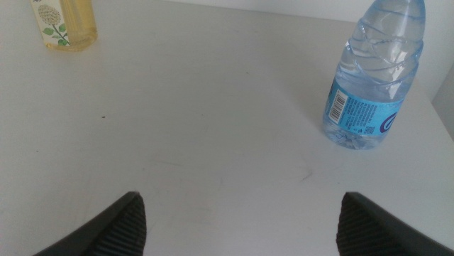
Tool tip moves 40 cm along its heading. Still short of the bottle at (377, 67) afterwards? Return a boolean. false
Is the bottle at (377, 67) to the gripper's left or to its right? right
